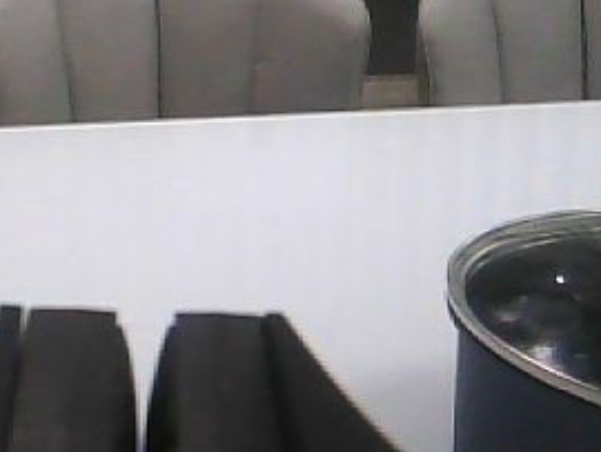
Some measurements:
From the viewpoint of this shot, is the spot at pixel <346, 270> under 900 millimetres away? (yes/no)
=> yes
Does the spot at pixel <279, 404> appear deeper in the image than the spot at pixel <437, 114>? (yes/no)
=> no
Which one is closer to the lens, the spot at pixel <265, 348> or the spot at pixel <10, 90>, in this image?
=> spot at pixel <265, 348>
If I drew a straight line from the spot at pixel <265, 348> to the spot at pixel <10, 90>, how long would it be? Measure in mm. Leave out the unit.
=> 1196
Give me the range from the camera to the spot at pixel <174, 18>. Measure in mm. Leave out the unit.
=> 1369
How far is the spot at pixel <484, 72> from me, looking through this camera? Measure in mm. Leave out the unit.
=> 1346
Estimate the real-world distance between the spot at pixel <174, 18> and the spot at pixel <346, 270>. Measure in mm. Leave out the unit.
=> 799
